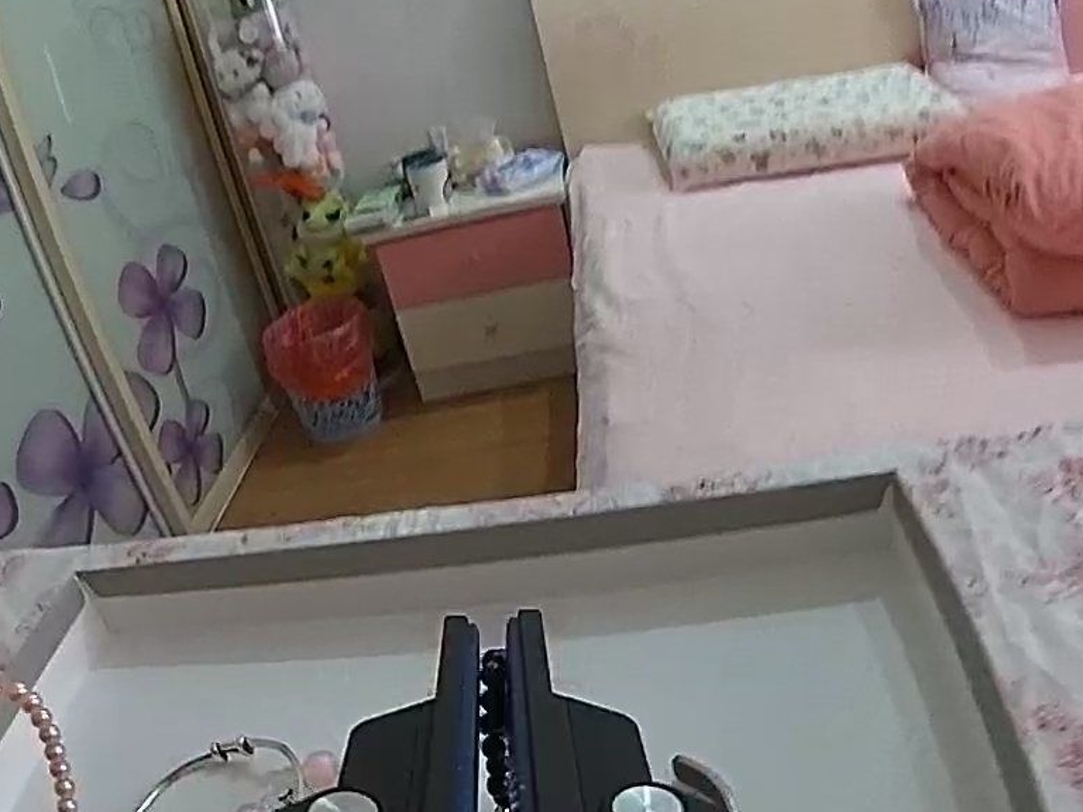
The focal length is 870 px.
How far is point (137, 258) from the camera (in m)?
1.76
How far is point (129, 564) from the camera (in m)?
0.34
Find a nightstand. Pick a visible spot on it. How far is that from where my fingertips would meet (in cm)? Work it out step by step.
Where the fingertips would meet: pixel (499, 661), depth ~ 12.9 cm
Nightstand: pixel (481, 272), depth ~ 196.7 cm
Ahead = object depth - fingertip depth = 196.7 - 12.9 = 183.8 cm
Right of the fingertips ~ -2.5 cm
Down from the fingertips ~ -37.6 cm
Distance = sqrt(ahead**2 + right**2 + down**2) = sqrt(183.8**2 + (-2.5)**2 + (-37.6)**2) = 187.6 cm
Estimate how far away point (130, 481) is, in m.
1.66
